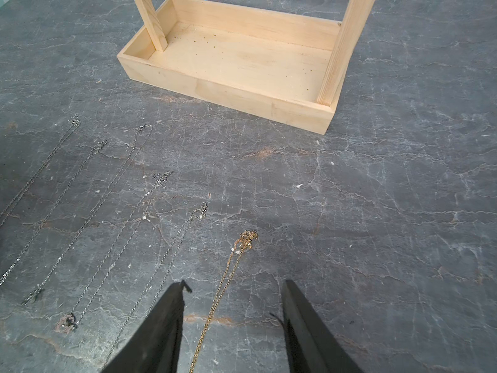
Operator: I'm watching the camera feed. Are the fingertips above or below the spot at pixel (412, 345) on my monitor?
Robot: above
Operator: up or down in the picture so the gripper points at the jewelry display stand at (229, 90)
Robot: up
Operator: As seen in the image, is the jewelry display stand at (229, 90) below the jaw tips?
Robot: no
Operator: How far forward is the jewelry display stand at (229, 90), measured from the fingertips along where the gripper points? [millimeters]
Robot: 222 mm
